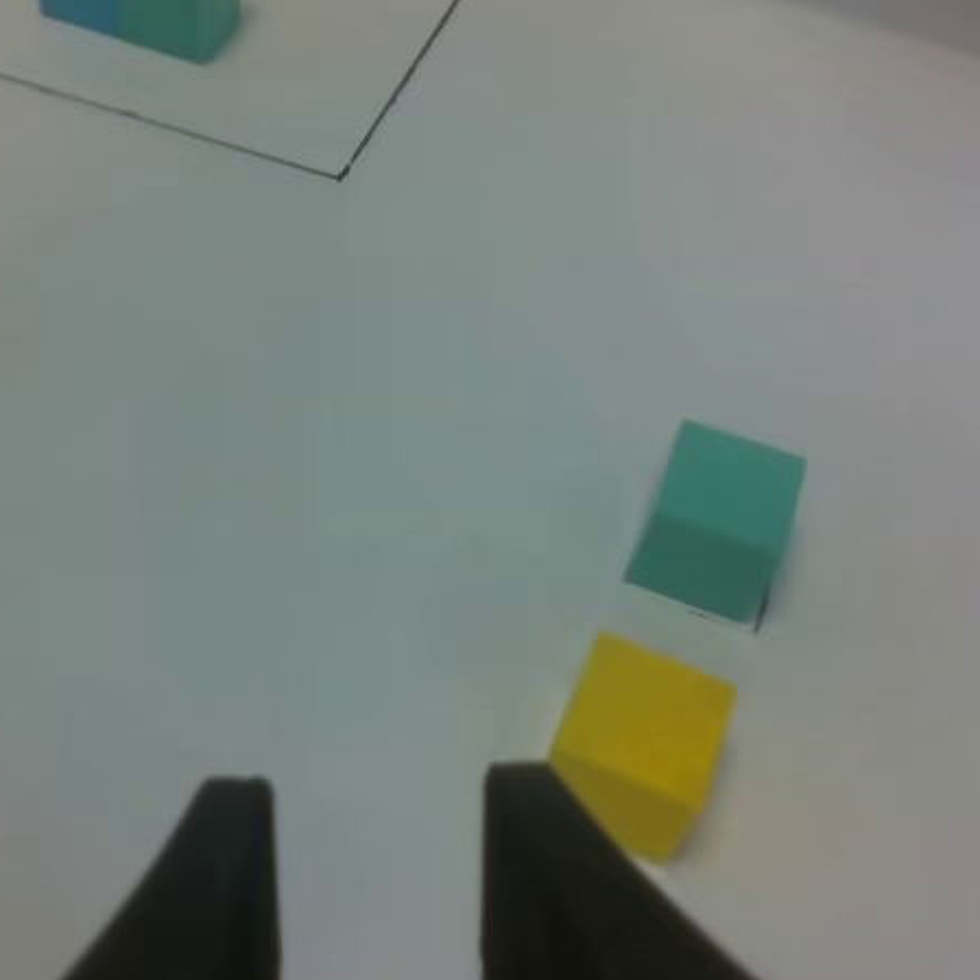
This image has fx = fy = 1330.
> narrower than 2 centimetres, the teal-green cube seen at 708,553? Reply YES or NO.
NO
